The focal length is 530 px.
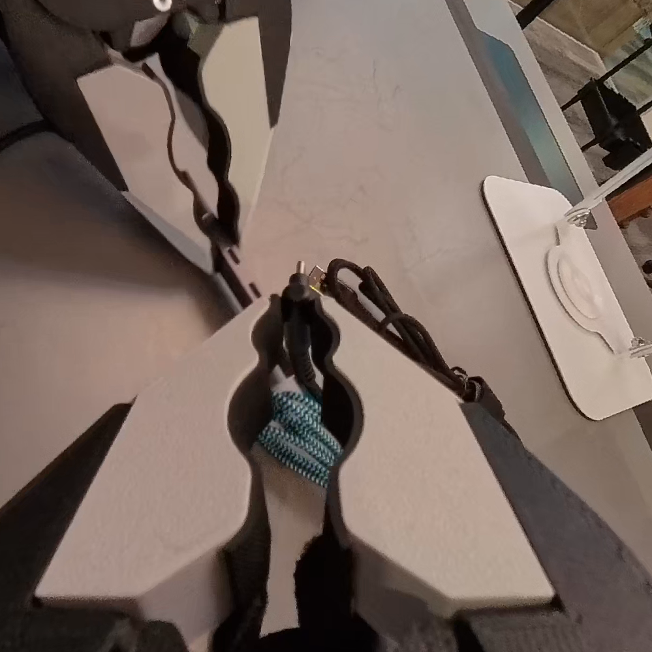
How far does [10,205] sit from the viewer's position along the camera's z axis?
8.11 inches

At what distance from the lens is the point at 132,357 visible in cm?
21.2

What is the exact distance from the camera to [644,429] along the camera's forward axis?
482 millimetres

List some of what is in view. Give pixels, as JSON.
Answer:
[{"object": "teal cable", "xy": [298, 432]}, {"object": "black cable", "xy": [298, 296]}, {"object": "clear stand", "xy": [553, 289]}]

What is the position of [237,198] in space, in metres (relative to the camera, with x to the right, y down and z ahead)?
(-0.038, -0.052, 0.222)

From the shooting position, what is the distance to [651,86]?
4881 mm

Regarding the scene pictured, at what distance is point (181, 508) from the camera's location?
2.84 inches

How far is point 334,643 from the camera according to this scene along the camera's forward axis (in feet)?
0.657

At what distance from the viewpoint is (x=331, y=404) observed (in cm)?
10.5

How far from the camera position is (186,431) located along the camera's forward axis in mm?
85
